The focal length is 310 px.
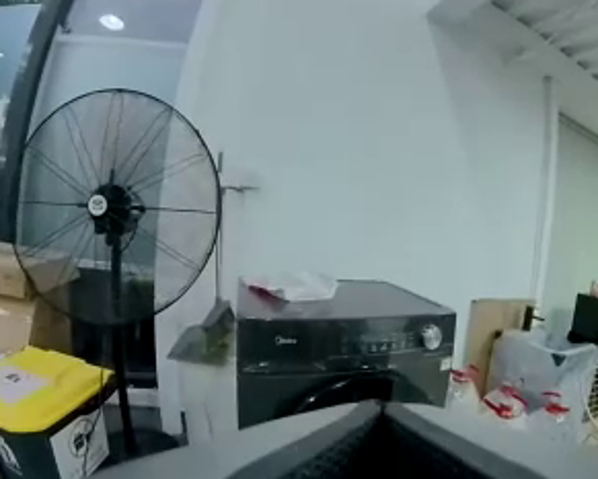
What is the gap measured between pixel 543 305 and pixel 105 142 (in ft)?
9.962

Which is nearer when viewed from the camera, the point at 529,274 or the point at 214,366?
the point at 214,366

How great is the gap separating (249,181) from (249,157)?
113mm

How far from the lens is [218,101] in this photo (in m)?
1.391

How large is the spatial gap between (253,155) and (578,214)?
111.67 inches

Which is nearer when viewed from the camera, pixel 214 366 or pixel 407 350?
pixel 407 350

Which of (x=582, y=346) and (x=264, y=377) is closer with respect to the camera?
(x=264, y=377)

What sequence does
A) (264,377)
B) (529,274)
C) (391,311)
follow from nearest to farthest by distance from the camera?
1. (264,377)
2. (391,311)
3. (529,274)

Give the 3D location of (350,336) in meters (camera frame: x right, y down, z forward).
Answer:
(0.118, 0.234, 0.722)

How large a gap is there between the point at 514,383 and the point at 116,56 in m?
3.024

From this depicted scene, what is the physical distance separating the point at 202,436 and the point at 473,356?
1.650 m

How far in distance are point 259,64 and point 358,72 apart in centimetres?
50.2

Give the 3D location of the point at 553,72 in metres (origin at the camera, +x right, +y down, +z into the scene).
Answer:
(1.928, -1.387, 1.762)

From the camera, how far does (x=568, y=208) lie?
2.081 meters

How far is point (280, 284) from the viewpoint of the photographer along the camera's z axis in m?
0.861

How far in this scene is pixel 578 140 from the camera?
2105mm

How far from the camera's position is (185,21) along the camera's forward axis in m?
1.663

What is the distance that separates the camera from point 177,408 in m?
1.394

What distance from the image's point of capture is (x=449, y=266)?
65.77 inches

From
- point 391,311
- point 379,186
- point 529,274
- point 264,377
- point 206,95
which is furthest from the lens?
point 529,274

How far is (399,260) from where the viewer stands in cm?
160.3

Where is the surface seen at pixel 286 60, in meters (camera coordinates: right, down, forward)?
(-0.091, -0.871, 1.436)

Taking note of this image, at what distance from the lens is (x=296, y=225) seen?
1.487m
